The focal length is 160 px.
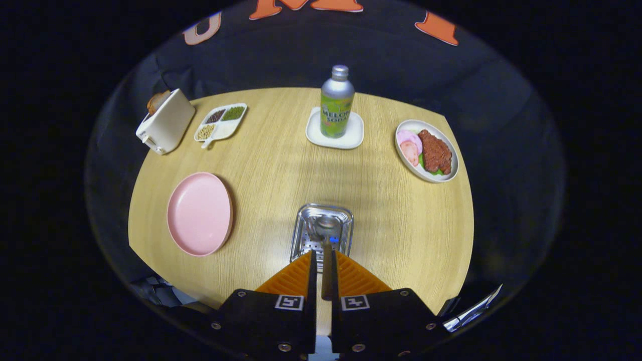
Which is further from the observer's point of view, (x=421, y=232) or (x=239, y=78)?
(x=239, y=78)

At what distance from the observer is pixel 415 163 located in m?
0.351

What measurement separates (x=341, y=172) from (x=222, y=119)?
406mm

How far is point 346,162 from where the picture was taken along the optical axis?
367mm

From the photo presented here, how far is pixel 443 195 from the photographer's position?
337 millimetres

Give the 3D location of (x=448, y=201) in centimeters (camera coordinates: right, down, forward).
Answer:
(31.1, 4.1, 33.1)

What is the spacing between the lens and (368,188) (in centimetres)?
34.3

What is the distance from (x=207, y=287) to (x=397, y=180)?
54.9cm

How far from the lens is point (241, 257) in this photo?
0.278 metres

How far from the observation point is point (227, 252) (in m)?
0.280

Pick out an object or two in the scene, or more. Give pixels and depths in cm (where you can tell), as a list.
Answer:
- pink plate [199,213]: 29.7 cm
- wire cutlery holder [322,232]
- bottle [336,102]: 26.0 cm
- desk [390,221]: 31.5 cm
- oval plate [427,150]: 34.9 cm
- white divided tray [221,123]: 38.8 cm

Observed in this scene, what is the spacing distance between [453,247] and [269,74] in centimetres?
92.5

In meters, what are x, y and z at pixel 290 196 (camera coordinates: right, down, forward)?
(-0.071, 0.021, 0.334)

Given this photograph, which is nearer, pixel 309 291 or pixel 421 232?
pixel 309 291

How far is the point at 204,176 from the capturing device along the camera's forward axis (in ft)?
1.028

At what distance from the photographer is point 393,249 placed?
11.48 inches

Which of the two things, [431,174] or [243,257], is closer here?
[243,257]

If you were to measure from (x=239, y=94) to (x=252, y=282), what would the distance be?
70.0 cm
